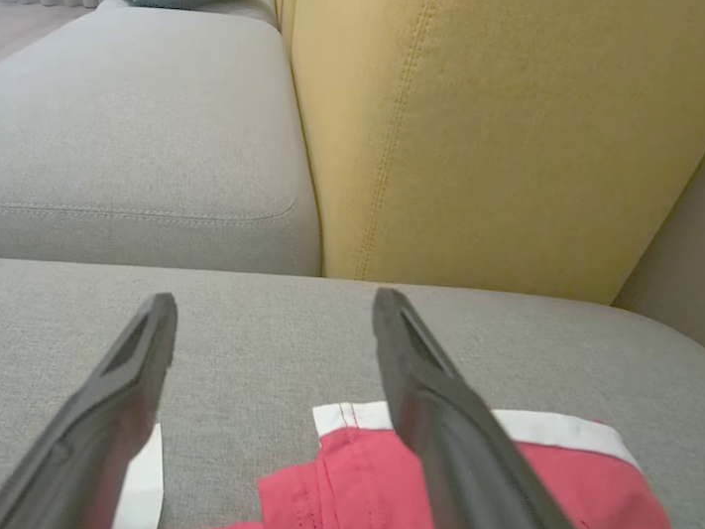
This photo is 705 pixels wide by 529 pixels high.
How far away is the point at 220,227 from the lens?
19.71 inches

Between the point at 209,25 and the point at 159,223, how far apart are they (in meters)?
0.87

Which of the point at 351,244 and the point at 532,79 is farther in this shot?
the point at 351,244

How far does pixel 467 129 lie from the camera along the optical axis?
417mm

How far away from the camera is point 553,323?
1.316 ft

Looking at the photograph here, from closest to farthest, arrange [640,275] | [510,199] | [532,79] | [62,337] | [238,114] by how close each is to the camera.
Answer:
[62,337], [532,79], [510,199], [640,275], [238,114]

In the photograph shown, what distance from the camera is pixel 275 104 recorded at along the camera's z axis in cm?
77.0

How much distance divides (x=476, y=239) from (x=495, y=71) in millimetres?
151

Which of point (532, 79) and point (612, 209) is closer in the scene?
point (532, 79)

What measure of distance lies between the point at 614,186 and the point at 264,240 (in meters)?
0.33

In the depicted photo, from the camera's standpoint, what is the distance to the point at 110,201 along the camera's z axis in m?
0.47

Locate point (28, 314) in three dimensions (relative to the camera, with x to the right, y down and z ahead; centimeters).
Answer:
(-20.5, 3.2, 28.0)

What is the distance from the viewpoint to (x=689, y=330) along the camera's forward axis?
50.3 cm

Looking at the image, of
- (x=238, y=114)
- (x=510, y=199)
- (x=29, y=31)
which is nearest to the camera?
(x=510, y=199)

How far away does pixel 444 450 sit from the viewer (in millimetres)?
76

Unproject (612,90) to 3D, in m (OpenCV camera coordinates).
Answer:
(0.196, -0.133, 0.409)

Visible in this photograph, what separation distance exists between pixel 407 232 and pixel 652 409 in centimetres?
23.0

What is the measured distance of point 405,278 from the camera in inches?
19.79

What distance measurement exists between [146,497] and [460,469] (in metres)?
0.18

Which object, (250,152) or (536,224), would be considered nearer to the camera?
(536,224)

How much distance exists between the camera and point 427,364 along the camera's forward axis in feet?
0.29

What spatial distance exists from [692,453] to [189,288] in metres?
0.32

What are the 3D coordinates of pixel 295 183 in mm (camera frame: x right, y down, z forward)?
(-69, -99, 588)
